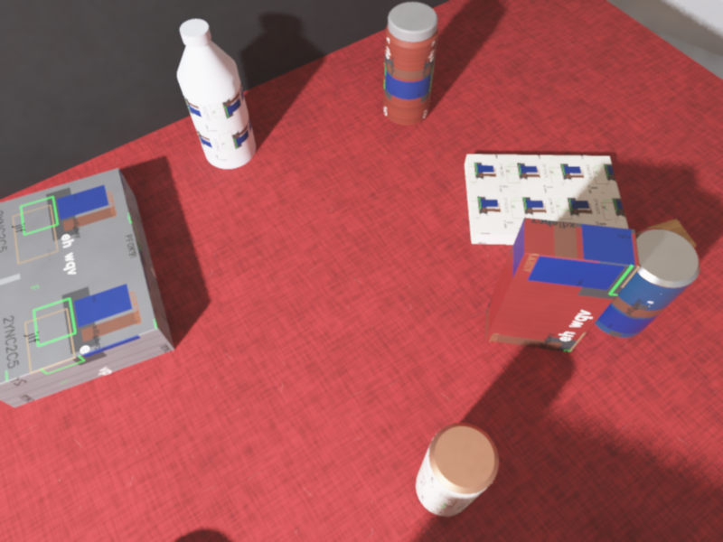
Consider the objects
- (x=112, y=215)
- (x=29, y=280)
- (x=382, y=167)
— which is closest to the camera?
(x=29, y=280)

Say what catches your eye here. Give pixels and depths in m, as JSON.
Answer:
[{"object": "bottle", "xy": [215, 98], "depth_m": 0.640}, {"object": "book", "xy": [539, 193], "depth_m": 0.689}, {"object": "can", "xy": [652, 283], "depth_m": 0.514}]

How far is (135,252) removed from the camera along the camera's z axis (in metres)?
0.61

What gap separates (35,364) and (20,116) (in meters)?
0.30

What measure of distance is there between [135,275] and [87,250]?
0.07 meters

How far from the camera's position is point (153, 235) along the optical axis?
0.69 metres

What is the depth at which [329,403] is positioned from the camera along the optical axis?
22.79 inches

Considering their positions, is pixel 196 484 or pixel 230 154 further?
pixel 230 154

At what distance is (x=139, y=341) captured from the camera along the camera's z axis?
0.57 metres

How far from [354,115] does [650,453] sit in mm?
550

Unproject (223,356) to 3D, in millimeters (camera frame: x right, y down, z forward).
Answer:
(-149, 93, 606)

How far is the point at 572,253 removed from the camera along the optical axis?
45.6cm

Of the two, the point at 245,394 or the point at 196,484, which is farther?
the point at 245,394

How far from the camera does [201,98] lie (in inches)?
25.06

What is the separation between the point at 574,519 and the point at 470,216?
0.35m

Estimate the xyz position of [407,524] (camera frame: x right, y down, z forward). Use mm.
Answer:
(42, 236, 520)

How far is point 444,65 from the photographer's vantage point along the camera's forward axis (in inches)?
33.04

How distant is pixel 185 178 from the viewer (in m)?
0.73
